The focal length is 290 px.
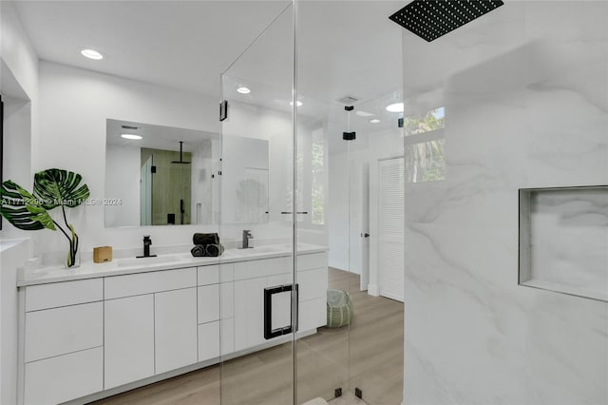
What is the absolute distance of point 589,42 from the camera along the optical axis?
2.57 feet

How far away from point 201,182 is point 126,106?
888 mm

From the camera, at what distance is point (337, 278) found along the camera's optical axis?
4.58 feet

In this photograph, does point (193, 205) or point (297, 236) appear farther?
point (193, 205)

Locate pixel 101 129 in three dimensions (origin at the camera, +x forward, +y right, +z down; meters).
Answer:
(2.37, -1.67, -0.60)

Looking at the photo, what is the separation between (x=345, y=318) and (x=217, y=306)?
50.3 inches

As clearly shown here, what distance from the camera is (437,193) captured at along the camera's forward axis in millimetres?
1144

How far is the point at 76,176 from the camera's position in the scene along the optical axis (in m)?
2.25

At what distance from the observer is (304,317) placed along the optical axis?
1499 mm

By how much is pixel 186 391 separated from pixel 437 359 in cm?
176

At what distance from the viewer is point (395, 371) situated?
1303 millimetres

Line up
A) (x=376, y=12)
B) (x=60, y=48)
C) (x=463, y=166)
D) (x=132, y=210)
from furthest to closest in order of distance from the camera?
(x=132, y=210) > (x=60, y=48) > (x=376, y=12) > (x=463, y=166)

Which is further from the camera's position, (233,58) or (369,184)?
(233,58)

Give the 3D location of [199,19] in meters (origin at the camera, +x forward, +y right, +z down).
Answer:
(1.64, -0.60, -1.04)

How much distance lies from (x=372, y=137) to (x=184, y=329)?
1953mm

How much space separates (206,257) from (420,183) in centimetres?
189

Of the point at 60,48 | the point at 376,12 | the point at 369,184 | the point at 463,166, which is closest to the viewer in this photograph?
the point at 463,166

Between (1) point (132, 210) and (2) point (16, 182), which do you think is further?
(1) point (132, 210)

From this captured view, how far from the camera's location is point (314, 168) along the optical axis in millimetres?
1434

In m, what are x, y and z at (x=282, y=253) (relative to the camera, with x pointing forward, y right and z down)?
(1.52, -0.11, 0.27)

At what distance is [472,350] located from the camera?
1040 mm

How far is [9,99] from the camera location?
75.2 inches

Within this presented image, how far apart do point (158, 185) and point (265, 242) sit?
1627mm
